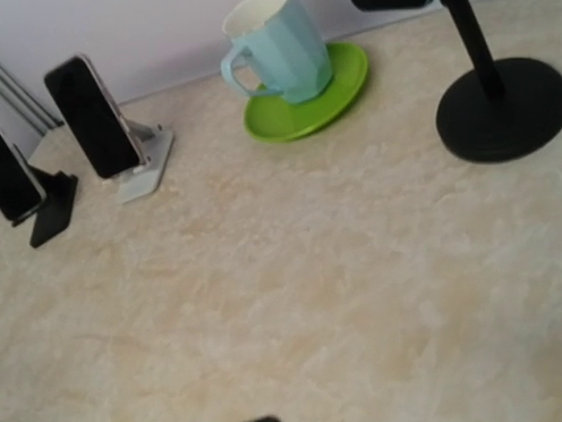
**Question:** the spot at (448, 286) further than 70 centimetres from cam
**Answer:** No.

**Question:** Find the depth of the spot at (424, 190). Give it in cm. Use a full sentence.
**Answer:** The distance between the lens and the spot at (424, 190) is 45.7 centimetres.

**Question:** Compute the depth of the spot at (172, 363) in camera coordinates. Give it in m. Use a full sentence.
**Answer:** From the viewpoint of this photo, the spot at (172, 363) is 0.481 metres away.

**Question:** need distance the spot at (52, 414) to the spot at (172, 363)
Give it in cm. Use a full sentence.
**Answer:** A string stretched from the spot at (52, 414) to the spot at (172, 363) would measure 14.9 centimetres.

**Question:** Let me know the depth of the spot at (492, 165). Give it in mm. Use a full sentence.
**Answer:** The estimated depth of the spot at (492, 165) from the camera is 435 millimetres.

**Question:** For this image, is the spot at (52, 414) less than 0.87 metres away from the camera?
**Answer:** Yes.

